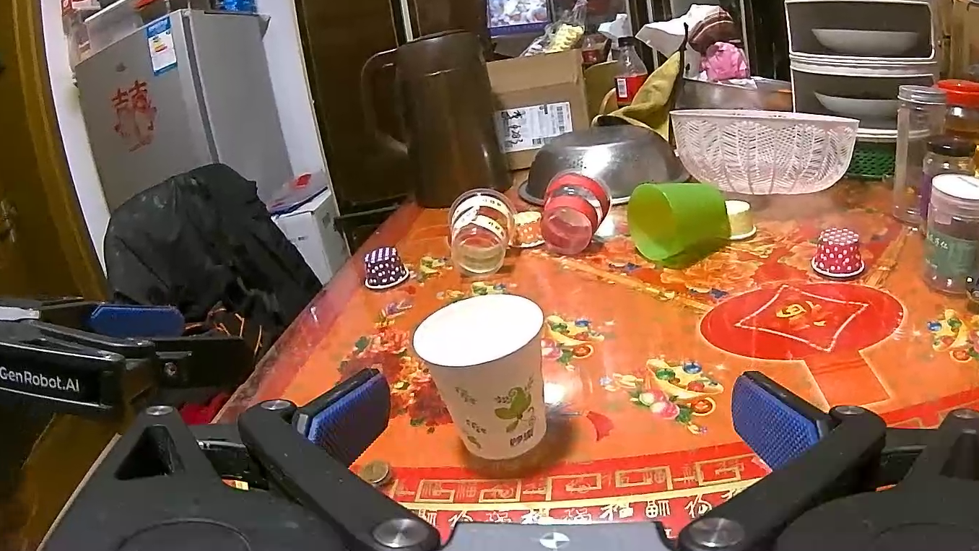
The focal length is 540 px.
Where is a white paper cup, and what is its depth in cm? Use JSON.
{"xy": [479, 346], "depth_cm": 26.8}
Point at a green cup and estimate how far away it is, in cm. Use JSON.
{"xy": [679, 222], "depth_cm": 48.3}
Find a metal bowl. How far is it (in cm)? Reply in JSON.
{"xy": [623, 157], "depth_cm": 71.3}
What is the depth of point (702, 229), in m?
0.500
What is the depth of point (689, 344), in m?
0.384
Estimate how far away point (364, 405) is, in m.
0.113
